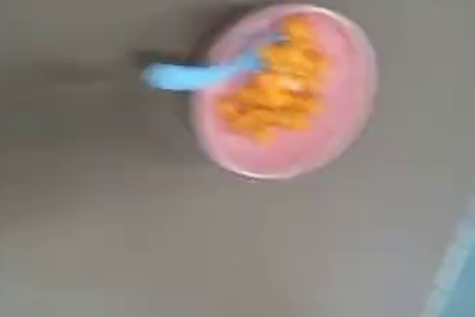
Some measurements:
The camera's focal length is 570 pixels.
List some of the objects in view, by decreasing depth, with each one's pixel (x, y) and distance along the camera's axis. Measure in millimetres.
pink bowl: [350, 88]; 437 mm
blue spoon: [160, 76]; 352 mm

